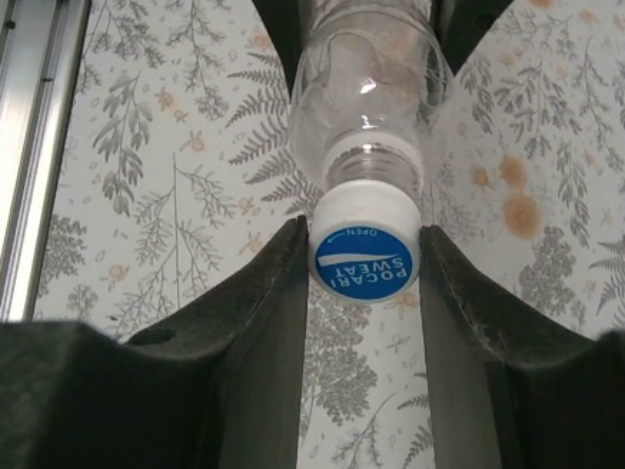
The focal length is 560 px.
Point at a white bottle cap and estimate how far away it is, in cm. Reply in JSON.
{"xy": [365, 232], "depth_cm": 13.6}
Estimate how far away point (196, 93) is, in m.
0.437
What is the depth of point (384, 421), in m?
0.413
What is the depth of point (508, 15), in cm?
59.1
